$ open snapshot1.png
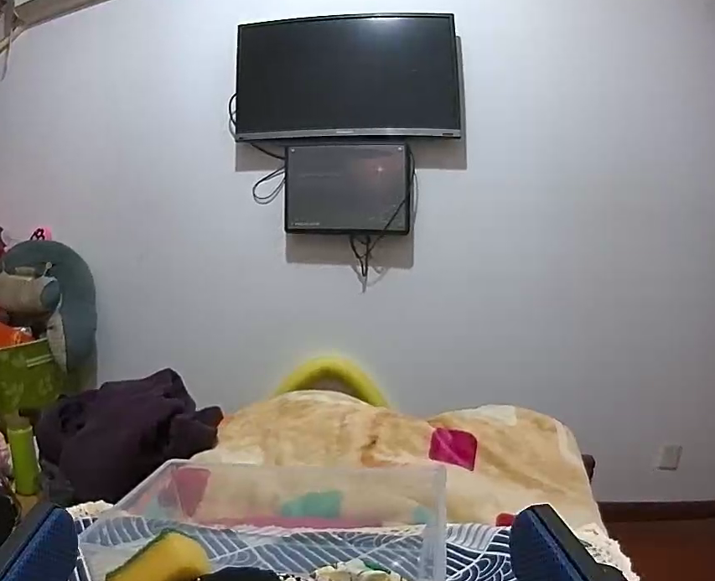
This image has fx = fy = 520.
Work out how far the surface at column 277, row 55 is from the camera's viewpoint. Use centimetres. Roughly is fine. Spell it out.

One hundred sixty centimetres.

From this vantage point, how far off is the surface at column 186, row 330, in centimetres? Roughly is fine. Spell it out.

One hundred seventy-six centimetres.

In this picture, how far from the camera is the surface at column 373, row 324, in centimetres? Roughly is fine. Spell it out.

One hundred sixty-nine centimetres.

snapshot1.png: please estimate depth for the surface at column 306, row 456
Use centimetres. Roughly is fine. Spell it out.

Eighty-three centimetres.

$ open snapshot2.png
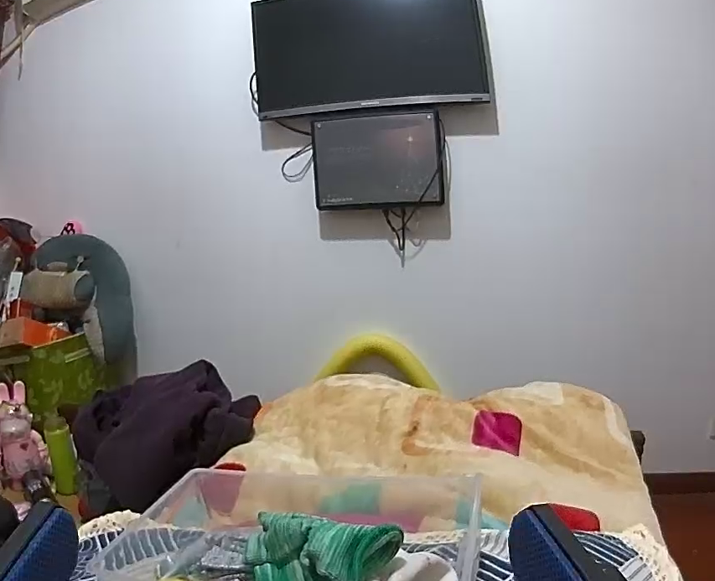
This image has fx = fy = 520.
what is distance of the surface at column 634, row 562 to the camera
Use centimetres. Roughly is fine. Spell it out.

Thirty-one centimetres.

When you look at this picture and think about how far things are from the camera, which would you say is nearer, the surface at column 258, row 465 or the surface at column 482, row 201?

The surface at column 258, row 465.

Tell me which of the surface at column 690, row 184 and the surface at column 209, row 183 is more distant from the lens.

The surface at column 209, row 183.

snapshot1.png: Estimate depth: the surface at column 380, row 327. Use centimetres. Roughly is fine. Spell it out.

One hundred sixty-nine centimetres.

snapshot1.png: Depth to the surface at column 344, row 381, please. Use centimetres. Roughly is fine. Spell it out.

One hundred sixty-nine centimetres.

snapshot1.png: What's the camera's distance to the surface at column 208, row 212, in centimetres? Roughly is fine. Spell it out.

One hundred seventy-three centimetres.

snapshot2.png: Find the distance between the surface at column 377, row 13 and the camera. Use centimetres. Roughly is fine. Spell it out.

One hundred forty-seven centimetres.

